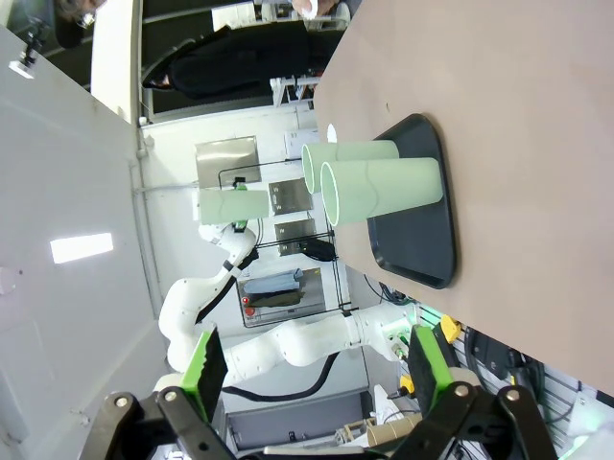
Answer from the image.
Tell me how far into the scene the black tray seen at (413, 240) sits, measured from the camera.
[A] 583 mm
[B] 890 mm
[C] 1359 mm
[A]
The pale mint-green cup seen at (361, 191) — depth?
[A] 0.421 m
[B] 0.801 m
[A]
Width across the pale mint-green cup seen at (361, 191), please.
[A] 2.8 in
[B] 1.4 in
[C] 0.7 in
[A]
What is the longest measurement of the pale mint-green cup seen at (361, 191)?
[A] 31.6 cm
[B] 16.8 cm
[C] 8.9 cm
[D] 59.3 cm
[B]
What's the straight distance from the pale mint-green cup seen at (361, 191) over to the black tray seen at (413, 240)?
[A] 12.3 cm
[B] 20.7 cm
[B]
